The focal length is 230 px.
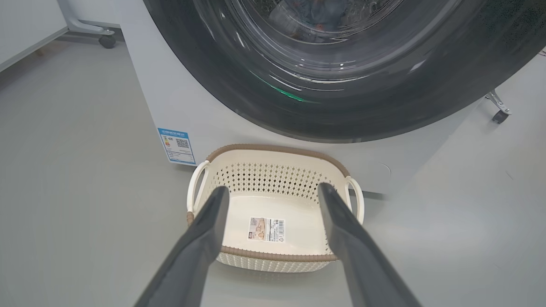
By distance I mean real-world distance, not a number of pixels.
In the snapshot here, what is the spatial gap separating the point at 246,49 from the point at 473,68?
0.302 m

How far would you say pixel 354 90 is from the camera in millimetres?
345

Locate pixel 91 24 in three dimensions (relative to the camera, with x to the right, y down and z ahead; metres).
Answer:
(-0.699, -0.499, 0.867)

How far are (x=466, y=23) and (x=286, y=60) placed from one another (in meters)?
0.228

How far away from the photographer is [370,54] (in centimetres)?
34.4

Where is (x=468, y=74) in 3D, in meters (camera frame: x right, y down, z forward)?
(0.252, -0.102, 0.293)

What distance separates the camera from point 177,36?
1.065 ft

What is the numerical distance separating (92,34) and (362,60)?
101.1 cm

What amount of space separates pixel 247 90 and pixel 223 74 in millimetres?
43

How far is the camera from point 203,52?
338 mm

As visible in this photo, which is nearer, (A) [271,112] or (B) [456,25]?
(B) [456,25]

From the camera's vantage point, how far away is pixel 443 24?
0.927ft

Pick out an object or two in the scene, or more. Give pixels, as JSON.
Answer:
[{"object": "basket", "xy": [273, 149]}]

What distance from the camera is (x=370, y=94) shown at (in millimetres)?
340

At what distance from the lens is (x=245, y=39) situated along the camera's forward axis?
34.4 centimetres

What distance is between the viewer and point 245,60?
0.349 meters
